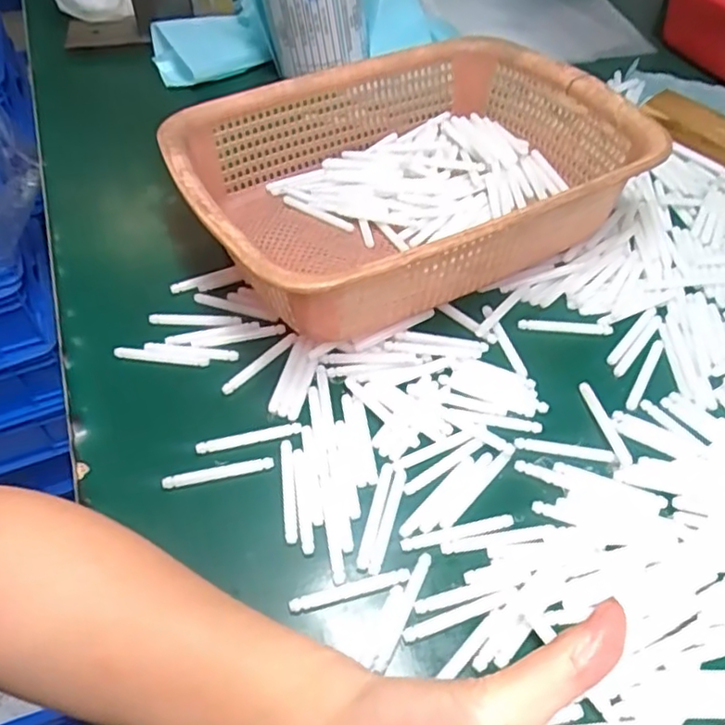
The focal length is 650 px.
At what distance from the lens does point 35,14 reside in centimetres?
63.0

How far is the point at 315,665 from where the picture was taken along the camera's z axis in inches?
9.09

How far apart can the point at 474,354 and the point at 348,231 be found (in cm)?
13.3

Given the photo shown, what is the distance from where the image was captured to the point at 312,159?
0.50 meters

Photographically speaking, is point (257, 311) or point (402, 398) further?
point (257, 311)

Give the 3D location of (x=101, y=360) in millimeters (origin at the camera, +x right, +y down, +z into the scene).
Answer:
(-159, -1, 393)

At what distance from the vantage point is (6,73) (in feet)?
2.77

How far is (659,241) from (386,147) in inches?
8.38

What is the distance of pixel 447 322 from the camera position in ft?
1.33

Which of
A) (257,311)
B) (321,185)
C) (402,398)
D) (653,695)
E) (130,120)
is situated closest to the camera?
(653,695)

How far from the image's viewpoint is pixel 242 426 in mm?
364

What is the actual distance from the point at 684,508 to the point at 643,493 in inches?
0.78

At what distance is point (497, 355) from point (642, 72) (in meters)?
0.37

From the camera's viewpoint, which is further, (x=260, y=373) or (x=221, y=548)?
(x=260, y=373)

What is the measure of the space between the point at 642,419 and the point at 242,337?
0.24m

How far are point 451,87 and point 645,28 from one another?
37.1cm

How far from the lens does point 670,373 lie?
0.38m

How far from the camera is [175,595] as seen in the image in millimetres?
261

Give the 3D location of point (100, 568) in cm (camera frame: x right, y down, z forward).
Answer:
(-10.9, 8.6, 26.8)

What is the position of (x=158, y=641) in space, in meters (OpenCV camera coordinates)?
(-0.077, 0.105, 0.243)

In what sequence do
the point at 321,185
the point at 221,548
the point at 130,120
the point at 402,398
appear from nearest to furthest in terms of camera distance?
the point at 221,548 → the point at 402,398 → the point at 321,185 → the point at 130,120

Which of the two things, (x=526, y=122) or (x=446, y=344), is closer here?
(x=446, y=344)

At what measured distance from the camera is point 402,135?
0.51 meters
